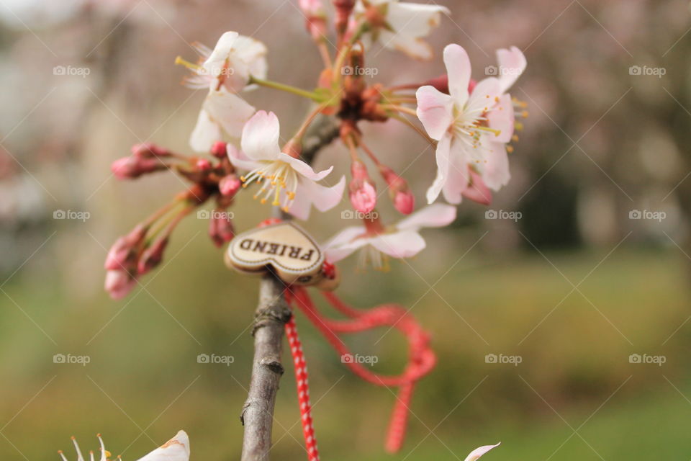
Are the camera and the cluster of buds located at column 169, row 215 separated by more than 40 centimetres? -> no
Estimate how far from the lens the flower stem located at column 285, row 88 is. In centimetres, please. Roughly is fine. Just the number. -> 20
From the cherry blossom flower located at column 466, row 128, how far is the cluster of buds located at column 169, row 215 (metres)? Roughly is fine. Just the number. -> 0.07
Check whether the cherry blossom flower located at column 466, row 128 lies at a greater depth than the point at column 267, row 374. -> yes
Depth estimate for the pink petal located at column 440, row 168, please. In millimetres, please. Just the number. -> 181
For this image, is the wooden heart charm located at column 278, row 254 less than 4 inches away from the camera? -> no
